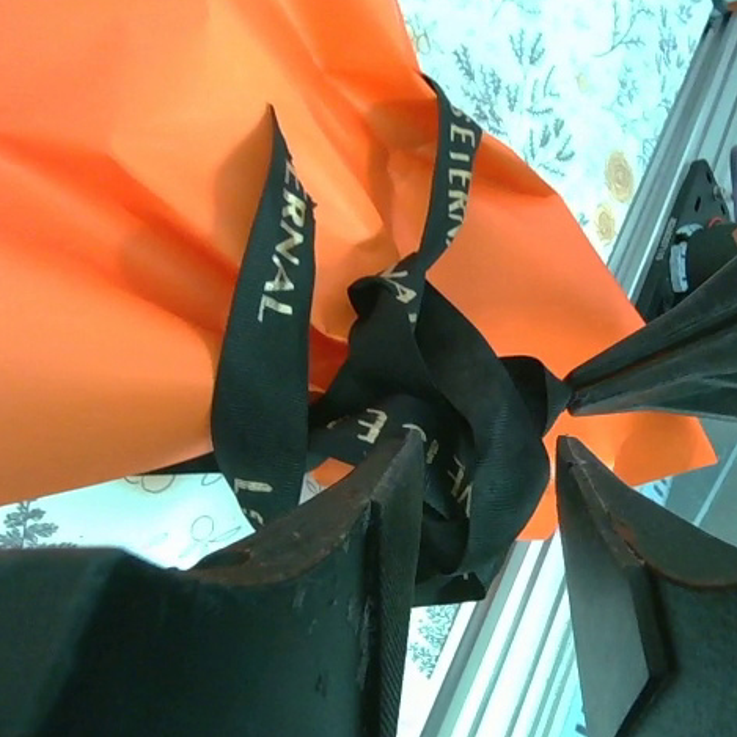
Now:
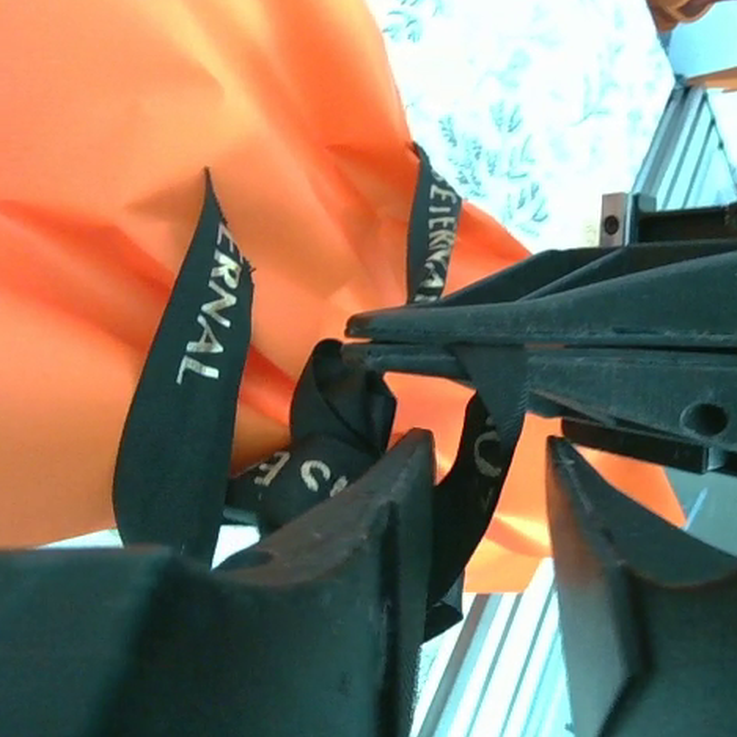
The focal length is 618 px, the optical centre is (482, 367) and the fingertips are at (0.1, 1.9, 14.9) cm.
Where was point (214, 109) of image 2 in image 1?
[201, 29]
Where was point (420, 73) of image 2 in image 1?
out of view
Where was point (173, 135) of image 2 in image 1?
[162, 58]
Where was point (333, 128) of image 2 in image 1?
[337, 55]
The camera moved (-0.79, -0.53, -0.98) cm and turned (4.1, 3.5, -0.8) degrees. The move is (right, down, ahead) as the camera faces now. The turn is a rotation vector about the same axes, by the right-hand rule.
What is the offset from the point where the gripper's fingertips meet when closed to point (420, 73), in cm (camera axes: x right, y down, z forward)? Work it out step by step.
Match in image 1: out of view, so can't triangulate
Depth ≈ 31.2 cm
Right of the camera ≈ -3.2 cm
Down from the camera ≈ -15.0 cm
Offset = (right, down, depth) - fingertips = (-3.2, -15.0, 31.2) - (0.1, 1.9, 14.9) = (-3.3, -16.9, 16.3) cm
Between the fingers? no
